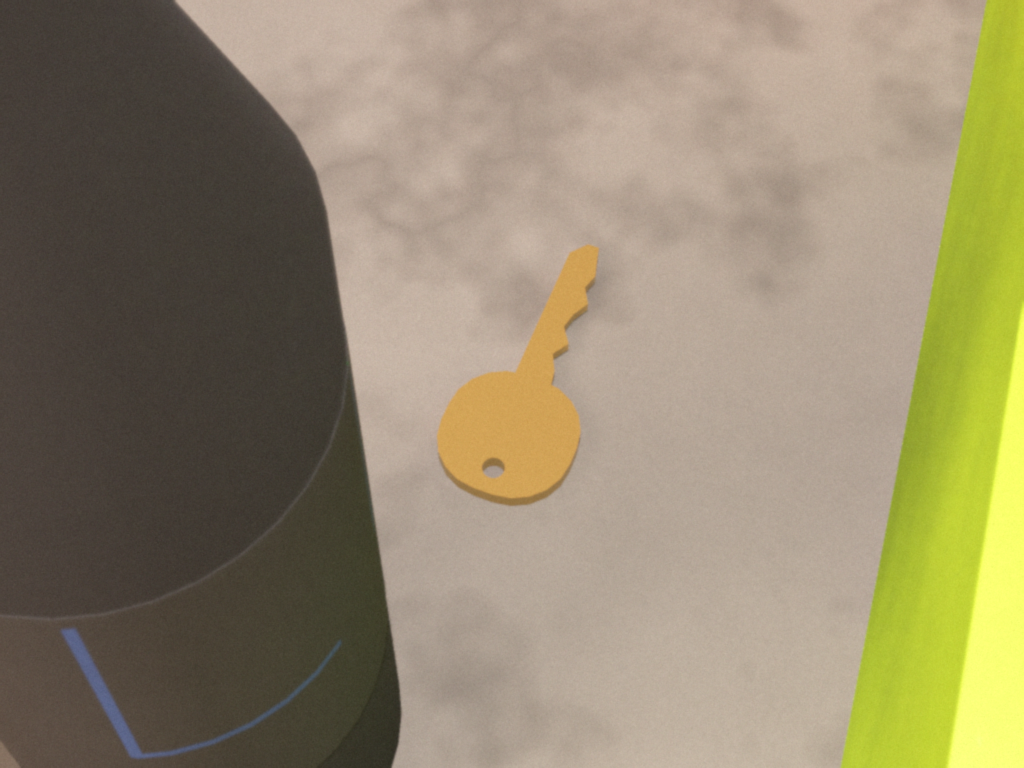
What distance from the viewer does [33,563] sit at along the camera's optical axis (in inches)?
7.37

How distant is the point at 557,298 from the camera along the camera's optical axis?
1.150 feet

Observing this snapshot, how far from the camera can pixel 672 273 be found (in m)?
0.36

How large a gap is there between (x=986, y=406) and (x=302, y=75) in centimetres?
19.4

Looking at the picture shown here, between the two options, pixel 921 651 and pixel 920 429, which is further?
pixel 920 429

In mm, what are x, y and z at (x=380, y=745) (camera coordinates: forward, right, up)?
(294, -20, -56)

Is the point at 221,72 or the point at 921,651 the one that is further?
the point at 921,651

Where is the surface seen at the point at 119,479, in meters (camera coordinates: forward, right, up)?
(0.179, -0.037, -0.009)

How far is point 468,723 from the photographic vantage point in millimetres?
313

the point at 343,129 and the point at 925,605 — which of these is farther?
the point at 343,129

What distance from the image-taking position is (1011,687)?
0.19 meters

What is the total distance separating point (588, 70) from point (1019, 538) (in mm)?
202

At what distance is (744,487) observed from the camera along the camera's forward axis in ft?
1.10

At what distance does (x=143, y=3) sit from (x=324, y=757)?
0.14 meters

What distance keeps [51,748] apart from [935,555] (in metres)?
0.12

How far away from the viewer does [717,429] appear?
0.34 m

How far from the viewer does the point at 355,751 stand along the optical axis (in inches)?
11.03
